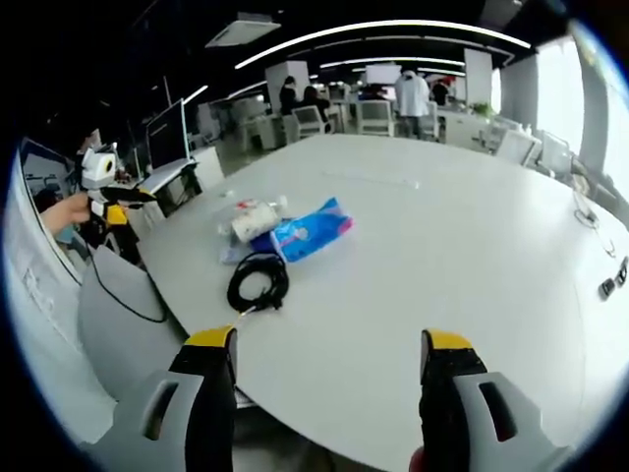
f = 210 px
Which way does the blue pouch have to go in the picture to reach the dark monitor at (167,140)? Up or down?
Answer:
up
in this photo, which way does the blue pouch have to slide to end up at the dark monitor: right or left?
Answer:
left
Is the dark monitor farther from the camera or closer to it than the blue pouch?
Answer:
farther
